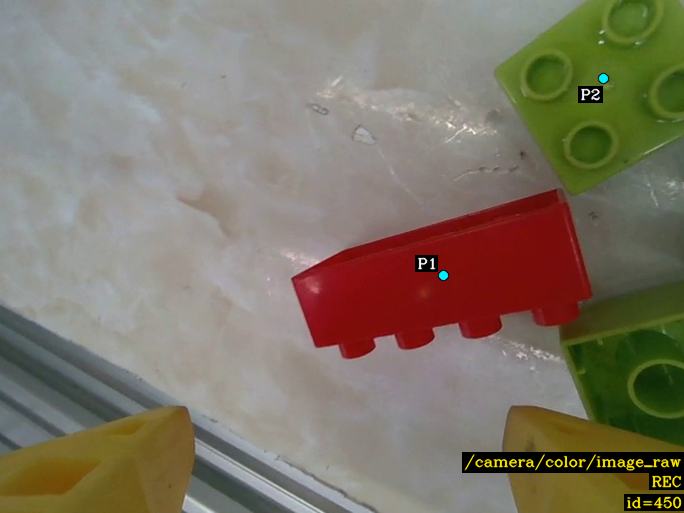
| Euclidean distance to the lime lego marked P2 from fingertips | 3.4 inches |
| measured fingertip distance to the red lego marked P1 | 1.5 inches |
